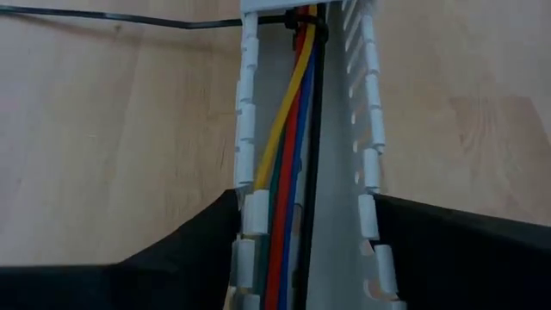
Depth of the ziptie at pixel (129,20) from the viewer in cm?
roughly 15.0 cm
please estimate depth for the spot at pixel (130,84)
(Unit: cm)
roughly 14.1 cm
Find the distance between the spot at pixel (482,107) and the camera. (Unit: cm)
roughly 13.8 cm
